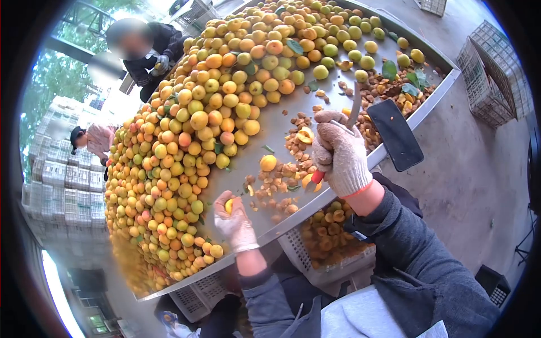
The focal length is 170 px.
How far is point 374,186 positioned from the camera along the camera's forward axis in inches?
8.94

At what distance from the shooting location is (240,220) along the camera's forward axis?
309 mm

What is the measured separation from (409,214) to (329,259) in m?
0.463

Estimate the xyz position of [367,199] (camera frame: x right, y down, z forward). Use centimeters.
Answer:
(13.0, 4.2, 22.7)

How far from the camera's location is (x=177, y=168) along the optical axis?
1.618 feet

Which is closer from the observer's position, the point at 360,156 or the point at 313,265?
the point at 360,156

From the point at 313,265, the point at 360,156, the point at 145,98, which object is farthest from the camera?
the point at 145,98

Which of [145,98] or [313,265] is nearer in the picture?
[313,265]

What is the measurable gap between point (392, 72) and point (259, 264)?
0.578 m

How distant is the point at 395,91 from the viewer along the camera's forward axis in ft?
1.141

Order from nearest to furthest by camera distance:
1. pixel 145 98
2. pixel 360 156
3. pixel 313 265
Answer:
pixel 360 156 → pixel 313 265 → pixel 145 98

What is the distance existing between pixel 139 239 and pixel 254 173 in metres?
0.601

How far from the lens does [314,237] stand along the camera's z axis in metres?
0.674

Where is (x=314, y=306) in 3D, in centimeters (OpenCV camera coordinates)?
(8.9, 33.8, 32.7)

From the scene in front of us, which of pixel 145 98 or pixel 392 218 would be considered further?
pixel 145 98

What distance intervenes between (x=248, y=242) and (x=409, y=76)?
583 millimetres

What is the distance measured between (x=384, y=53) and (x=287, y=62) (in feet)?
1.115

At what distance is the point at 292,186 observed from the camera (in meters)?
0.443

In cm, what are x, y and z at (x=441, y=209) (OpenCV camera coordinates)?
(101.7, 24.5, 69.4)

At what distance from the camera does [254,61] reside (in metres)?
0.425

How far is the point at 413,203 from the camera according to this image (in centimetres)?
31.6

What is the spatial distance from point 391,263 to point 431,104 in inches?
15.46

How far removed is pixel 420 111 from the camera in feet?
0.978
